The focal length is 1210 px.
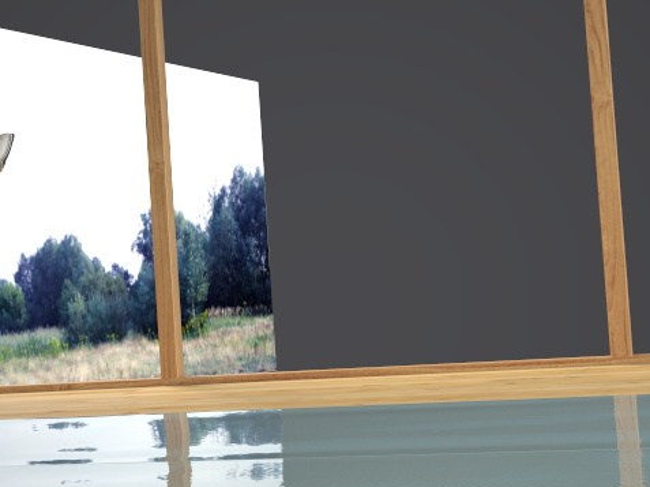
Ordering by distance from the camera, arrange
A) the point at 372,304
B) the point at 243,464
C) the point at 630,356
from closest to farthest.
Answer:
the point at 243,464 → the point at 630,356 → the point at 372,304

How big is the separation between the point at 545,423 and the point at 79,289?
2.95 metres

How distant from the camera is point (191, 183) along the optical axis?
5.17 meters

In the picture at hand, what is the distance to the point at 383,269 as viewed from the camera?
4.92 metres

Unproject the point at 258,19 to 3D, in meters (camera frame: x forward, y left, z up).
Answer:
(5.10, 0.28, 0.94)

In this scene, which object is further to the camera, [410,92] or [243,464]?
[410,92]

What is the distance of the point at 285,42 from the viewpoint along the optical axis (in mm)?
5061

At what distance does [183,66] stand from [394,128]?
3.21ft

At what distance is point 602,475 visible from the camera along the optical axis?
2037 millimetres

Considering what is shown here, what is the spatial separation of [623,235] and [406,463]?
2554mm

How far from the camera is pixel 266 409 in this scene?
3693 millimetres

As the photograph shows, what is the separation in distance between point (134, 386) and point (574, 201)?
202 centimetres

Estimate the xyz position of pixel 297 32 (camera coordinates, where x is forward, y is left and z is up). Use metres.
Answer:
(5.05, 0.11, 0.88)

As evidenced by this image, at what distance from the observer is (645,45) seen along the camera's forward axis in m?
4.64

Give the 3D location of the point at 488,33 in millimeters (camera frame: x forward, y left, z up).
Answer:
(4819, -652, 837)

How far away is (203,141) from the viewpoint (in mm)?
5159

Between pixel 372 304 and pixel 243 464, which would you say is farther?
pixel 372 304

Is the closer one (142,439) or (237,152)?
(142,439)

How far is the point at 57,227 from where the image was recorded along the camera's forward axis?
5347 millimetres

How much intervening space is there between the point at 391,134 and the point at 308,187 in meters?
0.41

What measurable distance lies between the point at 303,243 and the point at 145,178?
0.77 meters

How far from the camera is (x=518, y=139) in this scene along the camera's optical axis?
4.77 m

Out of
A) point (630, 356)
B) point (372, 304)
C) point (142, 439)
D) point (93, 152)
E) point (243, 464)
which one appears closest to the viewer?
point (243, 464)
